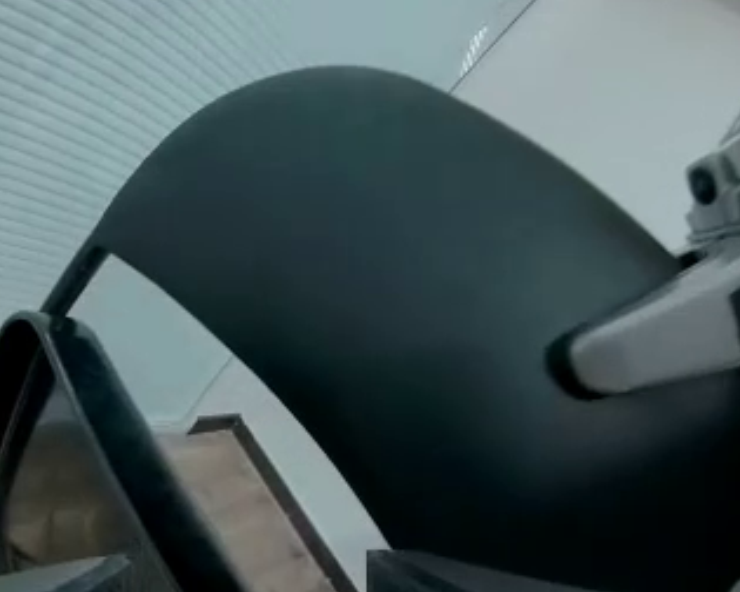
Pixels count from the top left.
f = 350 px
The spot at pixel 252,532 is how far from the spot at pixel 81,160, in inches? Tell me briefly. Close to 45.7 inches.
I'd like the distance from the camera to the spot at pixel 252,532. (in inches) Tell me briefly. The camera is 37.9 inches from the spot at pixel 252,532.
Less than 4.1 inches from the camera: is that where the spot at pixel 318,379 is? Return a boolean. false
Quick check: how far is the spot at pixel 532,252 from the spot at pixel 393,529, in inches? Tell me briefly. About 5.1 inches.
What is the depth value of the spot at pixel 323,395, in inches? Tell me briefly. 6.2 inches or so.
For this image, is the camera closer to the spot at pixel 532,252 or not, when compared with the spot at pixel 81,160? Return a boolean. true
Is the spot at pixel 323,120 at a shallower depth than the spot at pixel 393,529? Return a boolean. false
